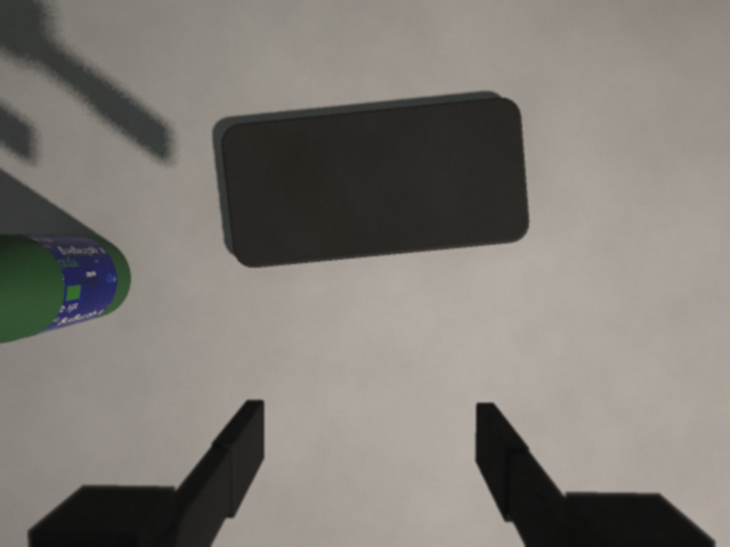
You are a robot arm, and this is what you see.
From the look of it, the bottle at (57, 282) is 21 cm from the camera.
The vector from the phone at (376, 182) to the bottle at (57, 282) has a length of 15 cm.
A string stretched from the surface at (381, 439) to the surface at (500, 393) would measure 7 cm.
The phone at (376, 182) appears at a camera distance of 26 cm.
From the look of it, the surface at (264, 185) is 26 cm from the camera.
Between the surface at (19, 309) and the surface at (264, 185), the distance is 12 cm.
Seen from the camera, of the surface at (19, 309) and the surface at (631, 125) the further one is the surface at (631, 125).
